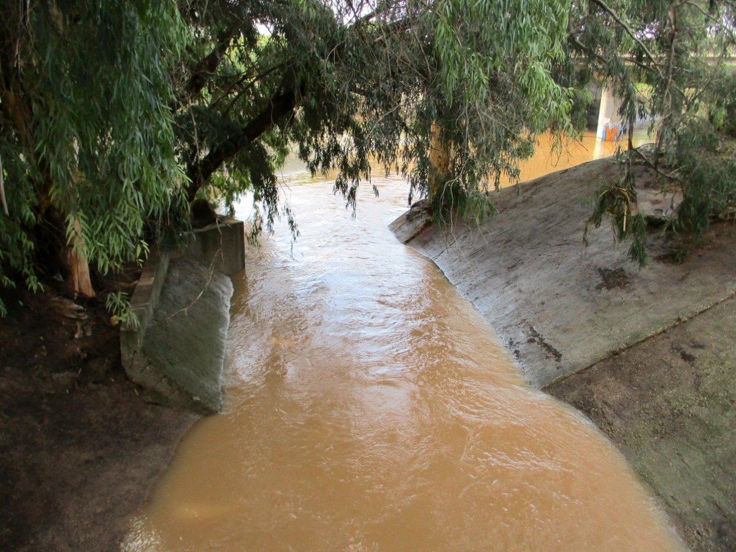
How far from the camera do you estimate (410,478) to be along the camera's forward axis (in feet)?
16.0

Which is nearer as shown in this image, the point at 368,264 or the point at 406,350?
the point at 406,350

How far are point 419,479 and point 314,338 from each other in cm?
323

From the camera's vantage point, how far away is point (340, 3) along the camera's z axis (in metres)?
5.77

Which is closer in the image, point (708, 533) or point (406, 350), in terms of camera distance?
point (708, 533)

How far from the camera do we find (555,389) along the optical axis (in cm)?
627

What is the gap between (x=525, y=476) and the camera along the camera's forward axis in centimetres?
494

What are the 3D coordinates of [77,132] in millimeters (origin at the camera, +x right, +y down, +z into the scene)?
(-1903, -943, 3494)

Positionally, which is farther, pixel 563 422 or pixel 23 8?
pixel 563 422

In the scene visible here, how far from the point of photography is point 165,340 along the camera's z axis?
600cm

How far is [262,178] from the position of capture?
8742mm

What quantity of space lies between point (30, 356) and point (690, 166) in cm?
750

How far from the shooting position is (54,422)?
187 inches

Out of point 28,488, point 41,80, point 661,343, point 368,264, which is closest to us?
point 41,80

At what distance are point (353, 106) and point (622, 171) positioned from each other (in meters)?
3.69

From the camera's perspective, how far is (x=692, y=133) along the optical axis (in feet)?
20.5

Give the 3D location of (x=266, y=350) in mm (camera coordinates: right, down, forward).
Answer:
(-1391, 1021, 7309)

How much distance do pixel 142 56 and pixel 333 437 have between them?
3824 millimetres

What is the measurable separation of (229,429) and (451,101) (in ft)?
13.2

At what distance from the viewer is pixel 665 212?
26.8 ft

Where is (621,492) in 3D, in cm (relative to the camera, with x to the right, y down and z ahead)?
(229, 196, 481)

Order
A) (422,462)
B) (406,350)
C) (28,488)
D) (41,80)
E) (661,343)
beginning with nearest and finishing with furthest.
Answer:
(41,80)
(28,488)
(422,462)
(661,343)
(406,350)

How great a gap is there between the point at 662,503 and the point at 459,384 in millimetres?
2453
